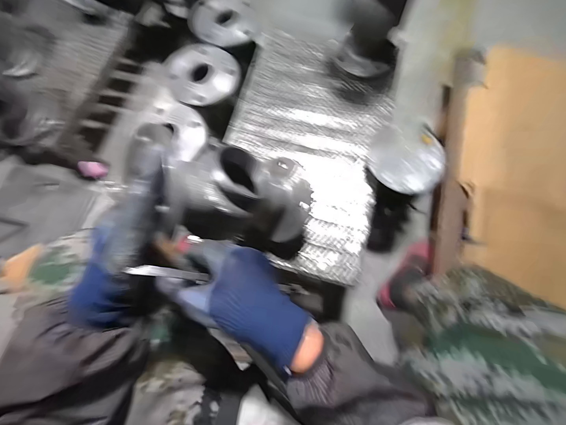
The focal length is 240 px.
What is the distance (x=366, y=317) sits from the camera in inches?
27.47

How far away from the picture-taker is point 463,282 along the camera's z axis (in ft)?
1.599

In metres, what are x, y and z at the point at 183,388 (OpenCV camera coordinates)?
(-0.126, 0.223, 0.311)

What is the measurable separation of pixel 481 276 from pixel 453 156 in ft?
1.076

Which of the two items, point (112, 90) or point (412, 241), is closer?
point (412, 241)

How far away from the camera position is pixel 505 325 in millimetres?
300

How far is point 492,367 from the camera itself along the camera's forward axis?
0.286m

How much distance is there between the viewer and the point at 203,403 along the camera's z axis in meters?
0.323

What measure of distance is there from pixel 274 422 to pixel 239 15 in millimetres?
871

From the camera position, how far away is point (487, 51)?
72.0 centimetres

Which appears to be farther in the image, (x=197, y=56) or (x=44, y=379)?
(x=197, y=56)

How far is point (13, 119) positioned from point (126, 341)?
0.797m

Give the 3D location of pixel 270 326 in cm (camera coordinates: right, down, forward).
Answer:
(-1.2, 10.8, 23.3)

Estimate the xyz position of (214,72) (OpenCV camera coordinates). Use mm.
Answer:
(-164, -338, 592)

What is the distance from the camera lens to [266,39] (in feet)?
2.287

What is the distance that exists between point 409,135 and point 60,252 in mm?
660

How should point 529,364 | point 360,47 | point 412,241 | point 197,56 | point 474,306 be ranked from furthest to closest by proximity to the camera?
1. point 412,241
2. point 360,47
3. point 197,56
4. point 474,306
5. point 529,364

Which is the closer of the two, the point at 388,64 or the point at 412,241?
the point at 388,64

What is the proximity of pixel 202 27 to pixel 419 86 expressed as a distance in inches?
31.67

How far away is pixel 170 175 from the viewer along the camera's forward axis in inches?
10.50

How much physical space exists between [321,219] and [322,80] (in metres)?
0.382

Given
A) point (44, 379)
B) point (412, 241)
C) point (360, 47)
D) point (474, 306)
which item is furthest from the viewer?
point (412, 241)

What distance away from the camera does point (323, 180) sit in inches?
23.65
